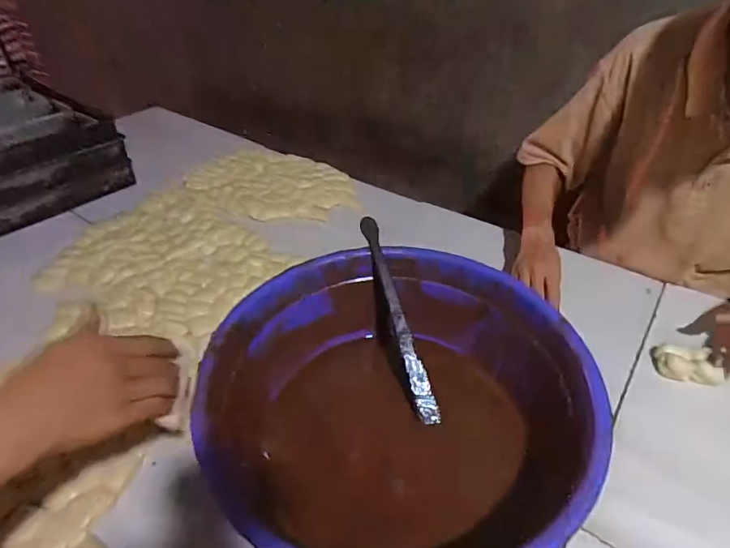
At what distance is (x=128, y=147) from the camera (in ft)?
3.67

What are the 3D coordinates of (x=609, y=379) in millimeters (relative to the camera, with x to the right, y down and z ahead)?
(403, 174, 782)

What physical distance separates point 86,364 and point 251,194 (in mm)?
748

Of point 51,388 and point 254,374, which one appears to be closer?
point 51,388

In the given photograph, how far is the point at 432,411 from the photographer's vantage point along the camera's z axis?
0.62m

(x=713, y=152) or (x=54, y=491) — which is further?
(x=713, y=152)

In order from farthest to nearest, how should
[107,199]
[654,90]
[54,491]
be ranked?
[107,199]
[654,90]
[54,491]

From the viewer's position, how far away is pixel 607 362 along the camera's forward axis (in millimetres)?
797

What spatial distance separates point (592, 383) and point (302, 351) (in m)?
0.35

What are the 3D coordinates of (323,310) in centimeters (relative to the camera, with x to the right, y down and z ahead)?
(-5.7, 5.1, 65.4)

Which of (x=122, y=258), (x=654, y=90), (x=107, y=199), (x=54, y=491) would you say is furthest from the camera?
(x=107, y=199)

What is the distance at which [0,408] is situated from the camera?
0.35m

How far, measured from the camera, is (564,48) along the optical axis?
102.0 cm

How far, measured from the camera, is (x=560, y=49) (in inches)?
40.45

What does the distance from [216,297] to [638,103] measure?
2.501 feet

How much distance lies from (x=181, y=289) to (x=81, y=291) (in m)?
0.15

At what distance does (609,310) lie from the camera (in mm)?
826

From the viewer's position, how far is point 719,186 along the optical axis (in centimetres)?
74.1

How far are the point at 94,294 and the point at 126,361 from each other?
1.448 ft

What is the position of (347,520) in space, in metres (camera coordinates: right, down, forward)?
(-0.021, 0.295, 0.569)

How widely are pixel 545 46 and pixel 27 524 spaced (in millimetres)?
1219

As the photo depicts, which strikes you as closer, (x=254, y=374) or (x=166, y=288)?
(x=254, y=374)

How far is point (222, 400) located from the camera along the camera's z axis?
0.55m
